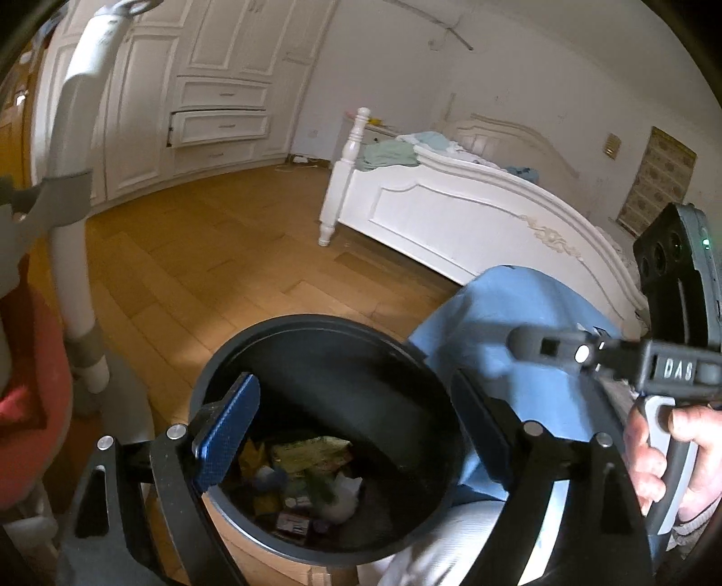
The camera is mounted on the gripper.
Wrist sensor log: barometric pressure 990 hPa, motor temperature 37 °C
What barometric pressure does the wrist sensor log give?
990 hPa
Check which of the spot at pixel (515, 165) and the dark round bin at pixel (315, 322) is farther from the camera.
spot at pixel (515, 165)
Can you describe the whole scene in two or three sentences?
This is a bedroom with a wooden floor, white built-in cabinets along the back left and a white bed with cloths on it. In the foreground, gripper jaws are over an open dark round bin holding a few small items, beside a light blue cloth. A hand holds the handle of a device at the right.
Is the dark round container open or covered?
Open
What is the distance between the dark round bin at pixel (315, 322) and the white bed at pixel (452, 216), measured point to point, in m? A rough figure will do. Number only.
0.95
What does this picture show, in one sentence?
A gripper is held over a dark round bin with some small items in it, in a bedroom with a wooden floor.
